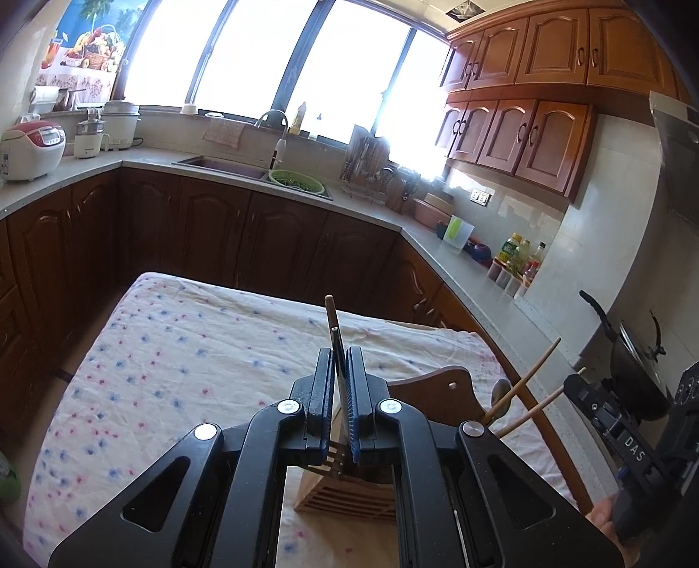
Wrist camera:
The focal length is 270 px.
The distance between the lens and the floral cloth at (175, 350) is 31.2 cm.
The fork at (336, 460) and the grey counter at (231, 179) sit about 115.4 cm from each other.
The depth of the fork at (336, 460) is 14.5 cm.
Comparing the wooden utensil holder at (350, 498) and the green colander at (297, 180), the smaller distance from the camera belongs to the wooden utensil holder.
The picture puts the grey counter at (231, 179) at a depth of 103.9 cm.
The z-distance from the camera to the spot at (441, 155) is 148.5 cm.
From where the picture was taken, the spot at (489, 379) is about 49.4 cm away.
